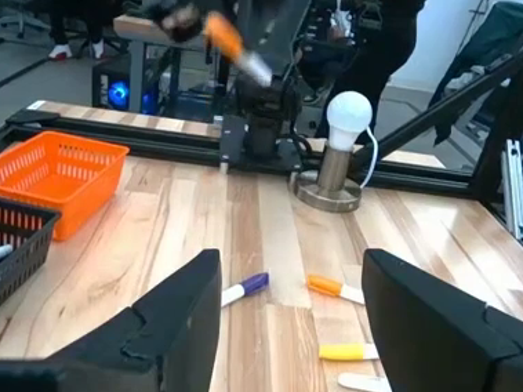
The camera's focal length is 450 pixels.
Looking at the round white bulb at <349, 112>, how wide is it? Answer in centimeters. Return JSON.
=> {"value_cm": 5.1}
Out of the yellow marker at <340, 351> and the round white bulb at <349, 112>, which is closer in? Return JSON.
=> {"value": "yellow marker"}
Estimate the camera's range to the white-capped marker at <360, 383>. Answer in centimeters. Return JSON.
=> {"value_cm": 35.2}
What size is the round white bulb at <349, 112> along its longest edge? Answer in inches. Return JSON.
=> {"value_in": 3.0}
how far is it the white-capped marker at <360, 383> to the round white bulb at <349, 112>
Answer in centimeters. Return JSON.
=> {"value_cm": 33.6}
